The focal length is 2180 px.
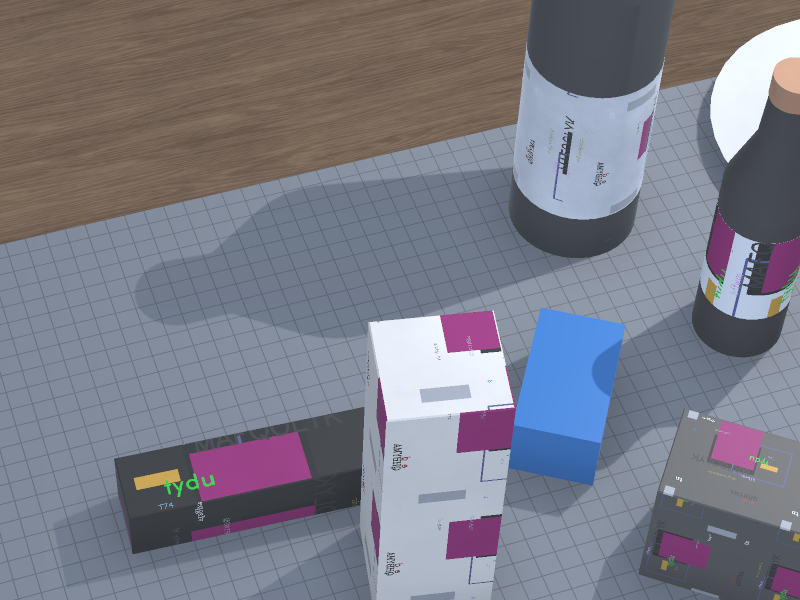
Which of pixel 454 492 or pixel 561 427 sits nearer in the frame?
pixel 454 492

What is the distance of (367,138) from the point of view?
269.2 centimetres

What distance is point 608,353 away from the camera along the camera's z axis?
1.372m

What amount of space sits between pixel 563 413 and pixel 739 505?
0.140 metres

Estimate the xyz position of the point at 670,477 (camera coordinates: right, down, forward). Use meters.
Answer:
(0.156, 0.102, 1.261)

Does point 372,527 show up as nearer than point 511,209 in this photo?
Yes

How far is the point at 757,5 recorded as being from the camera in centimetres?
286.8

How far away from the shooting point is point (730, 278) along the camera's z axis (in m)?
1.379

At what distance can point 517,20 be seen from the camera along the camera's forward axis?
9.295 ft

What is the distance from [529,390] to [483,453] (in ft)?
0.593

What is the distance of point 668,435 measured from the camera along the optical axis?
1391 millimetres

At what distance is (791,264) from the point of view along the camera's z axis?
1.368 meters

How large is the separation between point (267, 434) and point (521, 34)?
5.132 feet

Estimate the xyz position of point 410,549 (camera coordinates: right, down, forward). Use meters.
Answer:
(0.006, 0.142, 1.241)

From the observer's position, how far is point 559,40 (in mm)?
1337

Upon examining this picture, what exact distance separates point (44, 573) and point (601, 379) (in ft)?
1.184

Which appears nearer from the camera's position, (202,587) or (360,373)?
(202,587)
